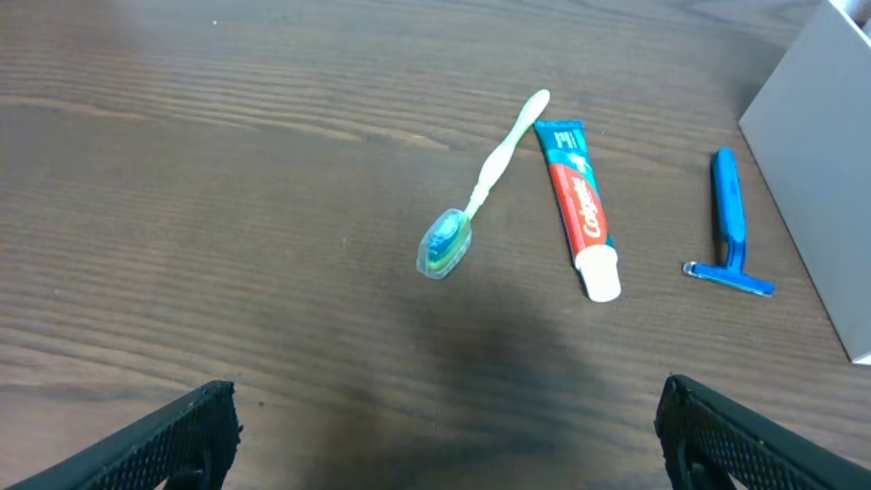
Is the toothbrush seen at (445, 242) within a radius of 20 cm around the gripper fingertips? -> yes
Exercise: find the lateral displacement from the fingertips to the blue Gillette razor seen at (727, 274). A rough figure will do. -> 15 cm right
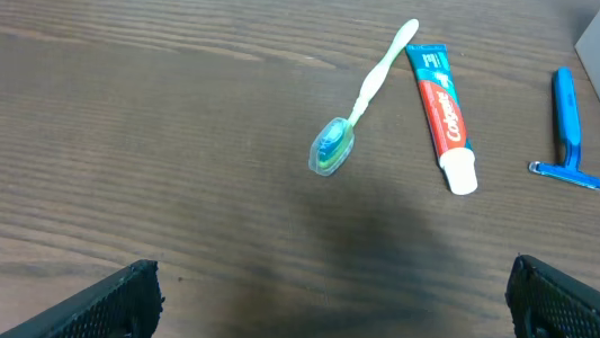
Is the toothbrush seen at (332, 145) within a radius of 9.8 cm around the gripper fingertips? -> no
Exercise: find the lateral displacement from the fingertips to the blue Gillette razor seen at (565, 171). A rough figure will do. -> 15 cm right
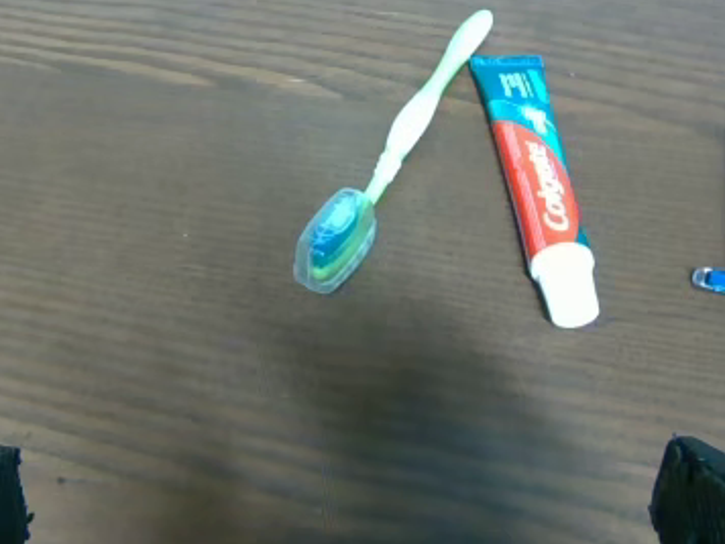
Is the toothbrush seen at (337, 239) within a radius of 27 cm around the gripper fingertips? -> yes
